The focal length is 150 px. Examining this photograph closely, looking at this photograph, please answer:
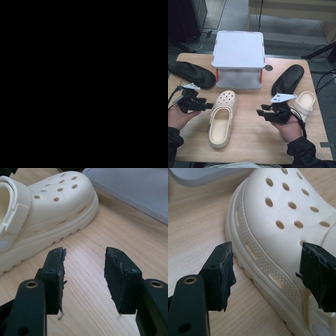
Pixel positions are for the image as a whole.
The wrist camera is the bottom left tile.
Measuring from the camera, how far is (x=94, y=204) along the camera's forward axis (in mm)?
252

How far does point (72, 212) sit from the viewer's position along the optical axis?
0.743ft

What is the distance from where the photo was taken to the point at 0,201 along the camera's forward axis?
0.215 metres

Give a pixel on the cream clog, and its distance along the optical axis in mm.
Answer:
(16,220), 176 mm

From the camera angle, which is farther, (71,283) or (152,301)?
(71,283)

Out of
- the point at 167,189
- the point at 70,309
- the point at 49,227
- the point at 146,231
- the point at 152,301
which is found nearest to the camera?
the point at 152,301

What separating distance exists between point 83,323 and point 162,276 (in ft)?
0.390

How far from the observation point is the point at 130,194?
28.1 cm

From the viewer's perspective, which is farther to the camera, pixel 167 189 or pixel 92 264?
pixel 167 189

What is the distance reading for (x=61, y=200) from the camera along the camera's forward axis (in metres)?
0.211

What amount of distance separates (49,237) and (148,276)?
0.497 ft

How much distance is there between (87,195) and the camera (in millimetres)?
231

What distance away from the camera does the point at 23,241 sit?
0.686 feet

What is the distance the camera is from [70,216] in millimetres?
229

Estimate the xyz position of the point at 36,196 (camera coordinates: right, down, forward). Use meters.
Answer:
(-0.064, -0.074, 0.197)

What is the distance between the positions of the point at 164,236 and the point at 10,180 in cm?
23.0

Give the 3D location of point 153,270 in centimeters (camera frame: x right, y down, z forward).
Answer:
(9.3, 2.5, 21.1)

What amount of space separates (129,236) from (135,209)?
0.062 meters
